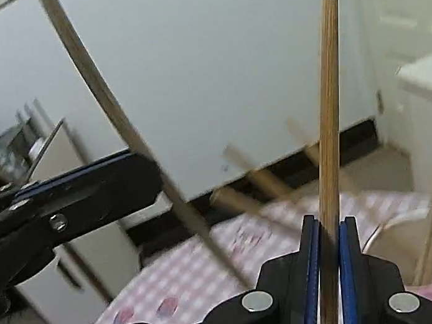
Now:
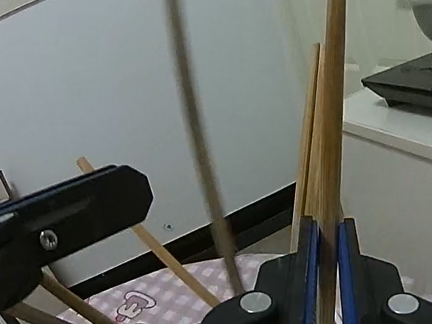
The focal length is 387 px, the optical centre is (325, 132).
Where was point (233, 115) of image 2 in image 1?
[291, 63]
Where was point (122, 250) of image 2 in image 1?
[179, 190]
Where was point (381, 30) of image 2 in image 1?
out of view
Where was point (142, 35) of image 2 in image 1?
out of view
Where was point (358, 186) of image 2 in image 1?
[427, 139]
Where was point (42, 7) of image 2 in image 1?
out of view
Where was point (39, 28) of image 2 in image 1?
out of view
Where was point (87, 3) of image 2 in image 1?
out of view
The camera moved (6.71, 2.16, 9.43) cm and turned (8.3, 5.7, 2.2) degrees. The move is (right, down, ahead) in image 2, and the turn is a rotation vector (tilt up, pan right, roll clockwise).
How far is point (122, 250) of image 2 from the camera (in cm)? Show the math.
Same point in image 1: (179, 190)
Lens distortion: too large to triangulate
Estimated depth ≈ 148.2 cm
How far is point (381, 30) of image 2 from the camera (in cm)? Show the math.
Same point in image 1: out of view, so can't triangulate
Estimated depth ≈ 116.4 cm
